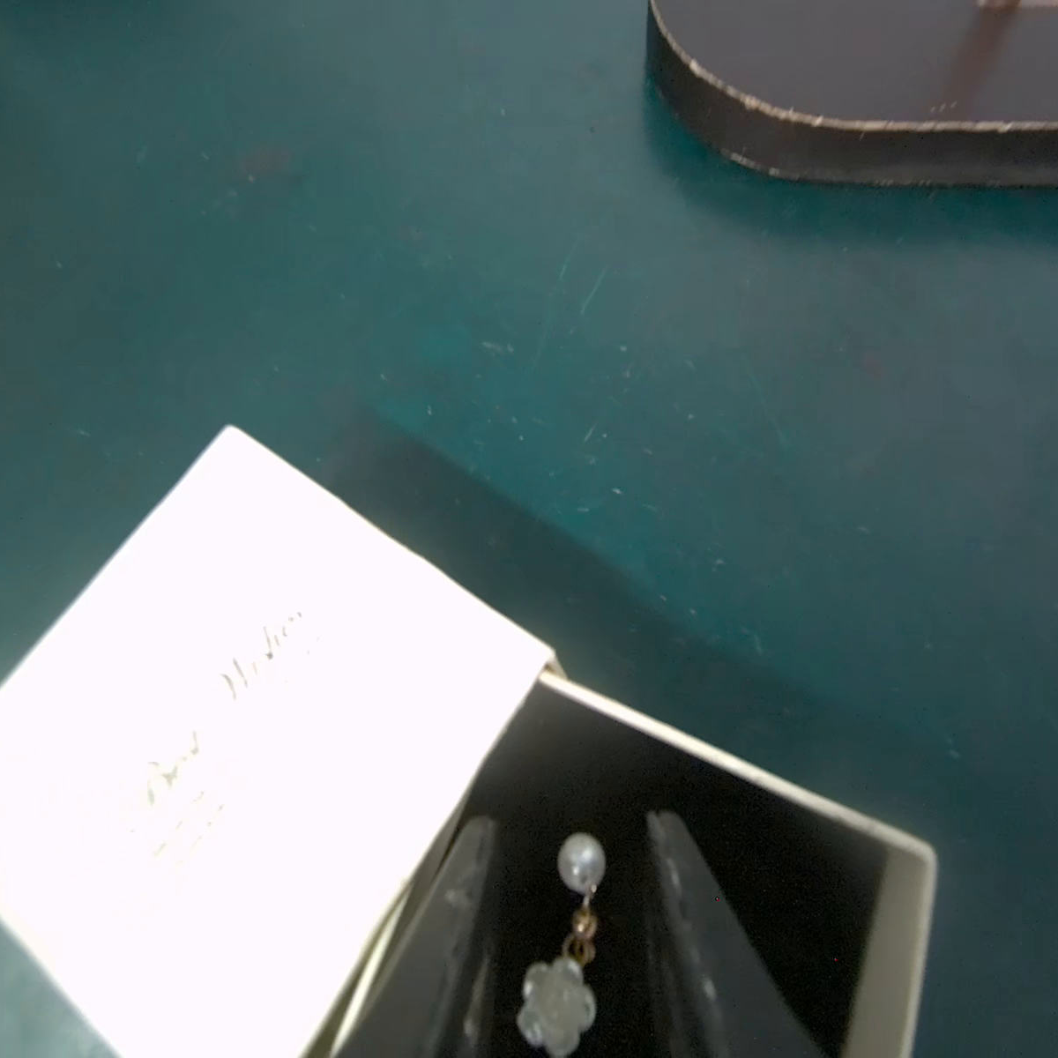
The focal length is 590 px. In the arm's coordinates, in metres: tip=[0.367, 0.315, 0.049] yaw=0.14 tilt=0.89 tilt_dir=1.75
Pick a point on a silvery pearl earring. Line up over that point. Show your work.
Silvery pearl earring: pixel (556, 1016)
Going straight down, the gripper lands at: (563, 845)
Offset right in the image ≈ -0.001 m
Offset up in the image ≈ -0.022 m
Image right, in the arm's axes = (cos(yaw), sin(yaw)) = (cos(0.14), sin(0.14)) = (0.990, 0.140)
Image up, in the arm's axes = (-sin(yaw), cos(yaw)) = (-0.140, 0.990)
Move = offset right × image right + offset up × image up = -0.001 × (0.990, 0.140) + (-0.022) × (-0.140, 0.990) = (0.002, -0.022) m
Goal = tip + move = (0.367, 0.315) + (0.002, -0.022) = (0.369, 0.293) m
Length of the move = √(0.002² + (-0.022)²) = 0.022 m
Lined up before moving (within 0.02 m)? 0.022 ≥ 0.02, so no
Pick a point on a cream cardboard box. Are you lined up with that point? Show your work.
Cream cardboard box: pixel (192, 802)
Going straight down, the gripper lands at: (563, 845)
Offset right in the image ≈ -0.061 m
Offset up in the image ≈ 0.007 m
Image right, in the arm's axes = (cos(yaw), sin(yaw)) = (cos(0.14), sin(0.14)) = (0.990, 0.140)
Image up, in the arm's axes = (-sin(yaw), cos(yaw)) = (-0.140, 0.990)
Move = offset right × image right + offset up × image up = -0.061 × (0.990, 0.140) + 0.007 × (-0.140, 0.990) = (-0.061, -0.002) m
Goal = tip + move = (0.367, 0.315) + (-0.061, -0.002) = (0.306, 0.313) m
Length of the move = √((-0.061)² + (-0.002)²) = 0.061 m
Lined up (within 0.02 m)? 0.061 ≥ 0.02, so no
